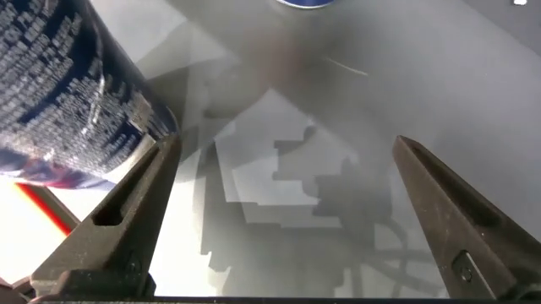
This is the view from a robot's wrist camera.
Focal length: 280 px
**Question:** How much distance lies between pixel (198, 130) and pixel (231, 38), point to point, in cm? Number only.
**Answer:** 7.5

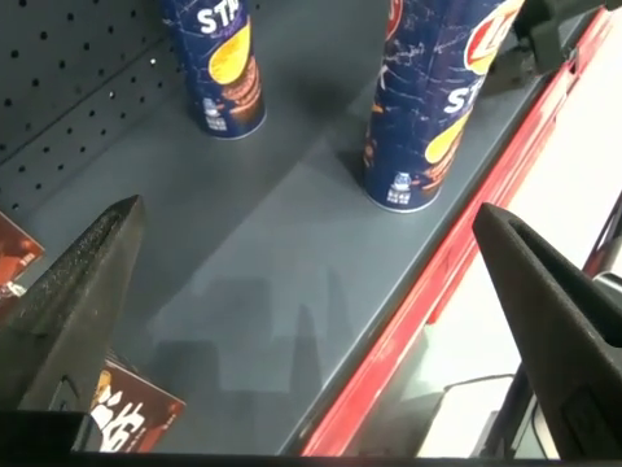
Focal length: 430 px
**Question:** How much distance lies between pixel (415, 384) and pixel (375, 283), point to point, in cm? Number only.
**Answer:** 89.5

